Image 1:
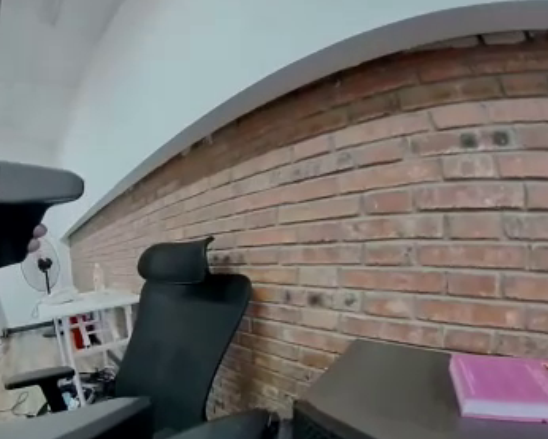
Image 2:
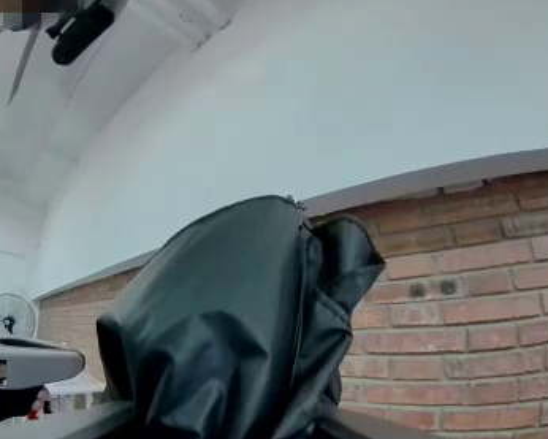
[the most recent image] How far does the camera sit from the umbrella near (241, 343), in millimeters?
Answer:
The umbrella near (241, 343) is at a depth of 70 millimetres.
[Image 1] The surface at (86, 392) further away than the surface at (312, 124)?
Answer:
yes
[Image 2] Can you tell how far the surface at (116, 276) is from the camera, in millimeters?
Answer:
Seen from the camera, the surface at (116, 276) lies at a depth of 1160 millimetres.
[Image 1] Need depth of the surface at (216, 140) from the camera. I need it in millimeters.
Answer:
The distance from the camera to the surface at (216, 140) is 877 millimetres.
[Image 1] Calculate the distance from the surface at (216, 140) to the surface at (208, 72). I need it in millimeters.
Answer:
Taking depth into account, the surface at (216, 140) and the surface at (208, 72) are 240 millimetres apart.
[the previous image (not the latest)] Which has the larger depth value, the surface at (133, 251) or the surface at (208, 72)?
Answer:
In terms of distance to the camera, between the surface at (133, 251) and the surface at (208, 72) the larger belongs to the surface at (133, 251).
